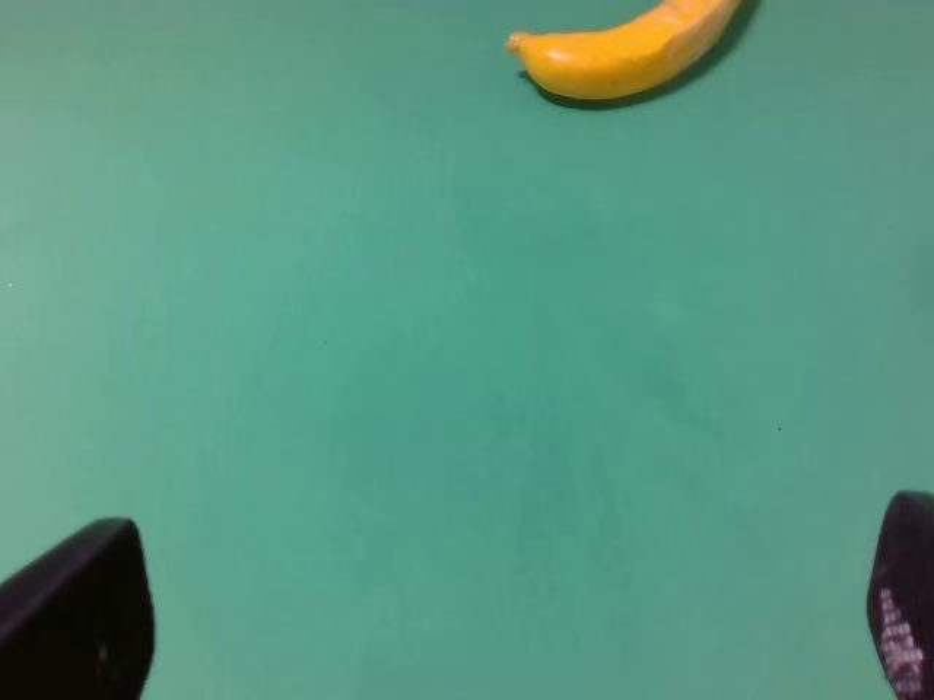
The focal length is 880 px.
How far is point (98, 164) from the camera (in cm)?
49.1
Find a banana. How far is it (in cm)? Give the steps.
Pixel: (620, 61)
Edges: (529, 73), (722, 31)
Size in the image = √((722 - 529)² + (73 - 31)²) = 198 px
Physical size ≈ 11.4 cm
Depth = focal length · physical size / size in the image = 880 · 11.4 / 198 = 50.7 cm
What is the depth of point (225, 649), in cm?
35.0
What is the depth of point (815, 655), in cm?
34.2
